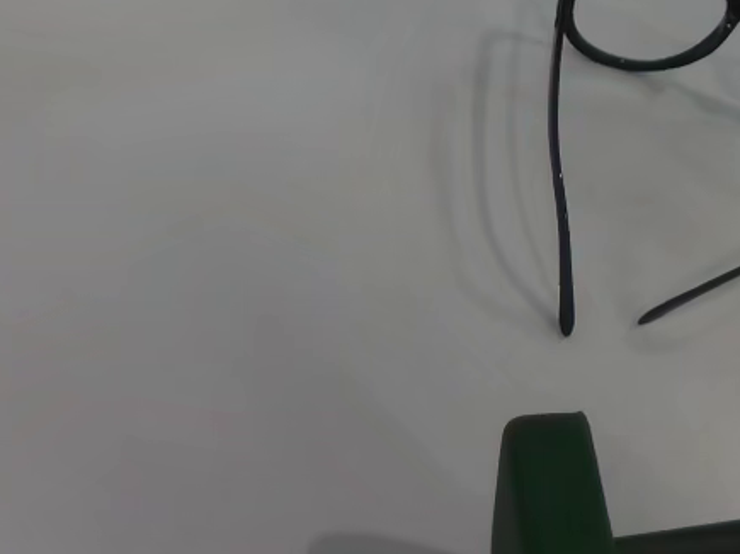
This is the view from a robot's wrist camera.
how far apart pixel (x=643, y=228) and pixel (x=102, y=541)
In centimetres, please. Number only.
21.1

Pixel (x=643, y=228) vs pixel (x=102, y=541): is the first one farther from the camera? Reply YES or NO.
YES.

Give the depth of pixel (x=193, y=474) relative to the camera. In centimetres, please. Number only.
27.7

